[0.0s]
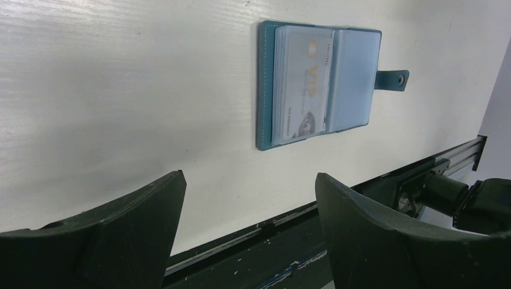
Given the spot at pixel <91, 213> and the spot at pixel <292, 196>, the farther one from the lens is the spot at pixel <292, 196>.
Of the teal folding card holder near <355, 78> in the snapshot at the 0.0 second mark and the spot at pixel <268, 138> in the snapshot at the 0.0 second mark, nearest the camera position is the spot at pixel <268, 138> in the snapshot at the 0.0 second mark.
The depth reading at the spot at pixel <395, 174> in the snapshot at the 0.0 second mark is 16.5 in.
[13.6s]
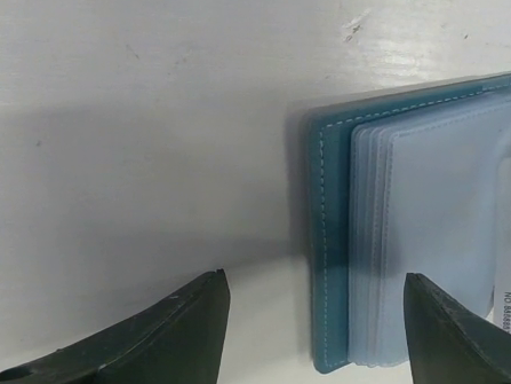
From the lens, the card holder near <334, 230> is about 5.9 in away.
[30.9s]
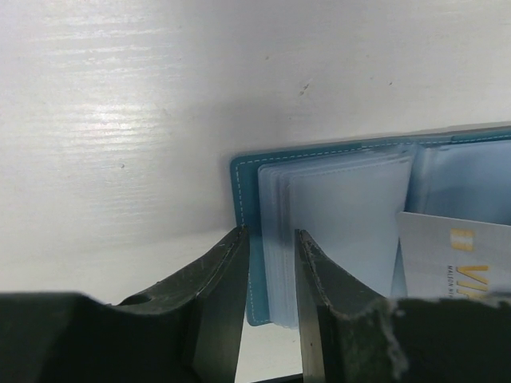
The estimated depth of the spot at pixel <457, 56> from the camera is 5.3 in.
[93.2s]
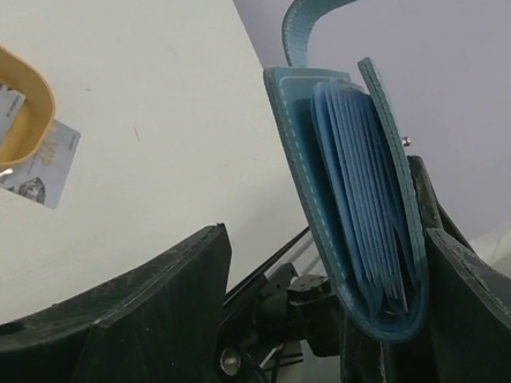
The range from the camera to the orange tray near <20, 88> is 18.8 in.
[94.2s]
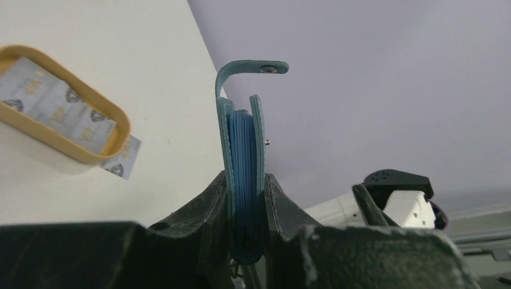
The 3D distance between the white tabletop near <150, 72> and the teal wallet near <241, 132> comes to 21.7 in.
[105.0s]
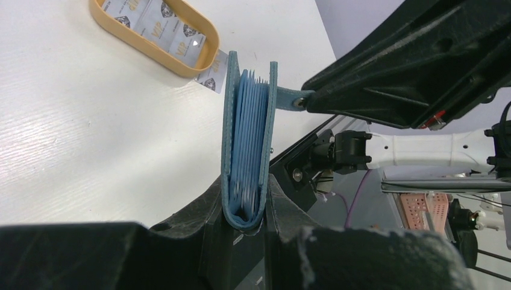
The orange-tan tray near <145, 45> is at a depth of 15.1 in.
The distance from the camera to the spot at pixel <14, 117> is 12.1 in.
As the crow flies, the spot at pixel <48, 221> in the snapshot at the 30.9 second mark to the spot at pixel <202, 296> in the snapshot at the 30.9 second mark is 4.3 in.
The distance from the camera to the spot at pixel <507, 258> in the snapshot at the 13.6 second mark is 6.6 in.
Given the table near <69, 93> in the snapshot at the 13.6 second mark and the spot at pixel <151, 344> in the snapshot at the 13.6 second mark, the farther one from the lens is the table near <69, 93> in the snapshot at the 13.6 second mark.
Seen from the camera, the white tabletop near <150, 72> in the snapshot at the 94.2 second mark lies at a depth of 23.1 in.
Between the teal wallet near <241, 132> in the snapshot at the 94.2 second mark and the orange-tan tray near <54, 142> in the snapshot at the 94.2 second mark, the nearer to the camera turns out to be the teal wallet.
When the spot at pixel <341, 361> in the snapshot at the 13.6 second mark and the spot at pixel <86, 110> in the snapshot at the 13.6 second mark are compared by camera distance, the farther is the spot at pixel <341, 361> in the snapshot at the 13.6 second mark.
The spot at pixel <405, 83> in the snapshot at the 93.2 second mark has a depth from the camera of 29.5 in.
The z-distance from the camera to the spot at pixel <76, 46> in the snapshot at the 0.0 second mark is 5.4 in.
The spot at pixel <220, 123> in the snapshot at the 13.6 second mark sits 5.2 in from the camera.
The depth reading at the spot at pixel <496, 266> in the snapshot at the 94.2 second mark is 24.4 in.
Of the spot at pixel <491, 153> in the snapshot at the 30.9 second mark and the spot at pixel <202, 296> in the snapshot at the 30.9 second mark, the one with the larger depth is the spot at pixel <491, 153> in the snapshot at the 30.9 second mark.
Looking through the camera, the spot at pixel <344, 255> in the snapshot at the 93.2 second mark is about 4.9 in away.
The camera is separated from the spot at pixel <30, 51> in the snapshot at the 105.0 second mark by 12.7 in.
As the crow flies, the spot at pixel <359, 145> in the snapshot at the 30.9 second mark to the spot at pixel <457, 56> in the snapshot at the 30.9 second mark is 2.1 in.
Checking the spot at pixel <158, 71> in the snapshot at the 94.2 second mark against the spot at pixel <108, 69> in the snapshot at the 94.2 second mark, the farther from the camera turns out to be the spot at pixel <158, 71> in the snapshot at the 94.2 second mark.
